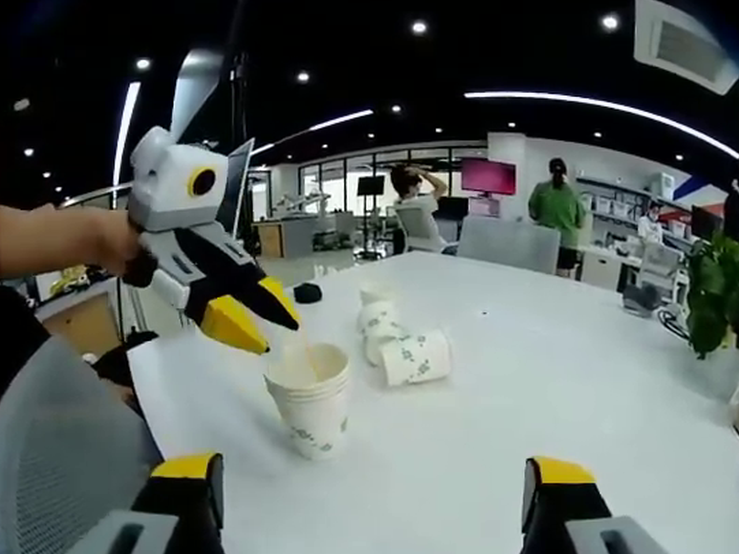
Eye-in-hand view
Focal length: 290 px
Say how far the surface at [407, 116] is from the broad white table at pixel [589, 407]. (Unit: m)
5.218m

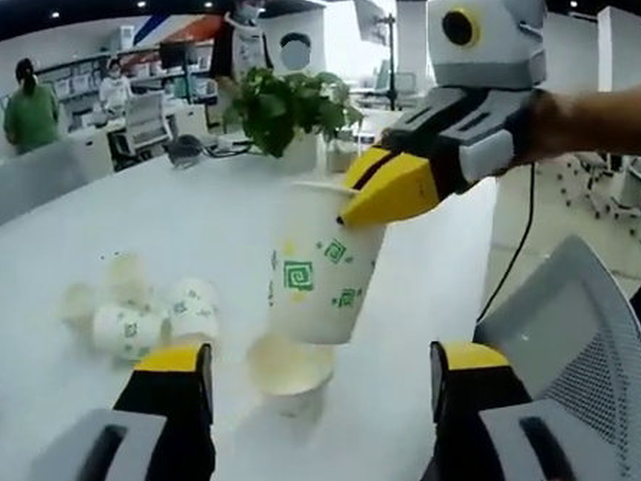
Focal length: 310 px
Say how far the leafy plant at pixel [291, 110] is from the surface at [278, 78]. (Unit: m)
0.128m

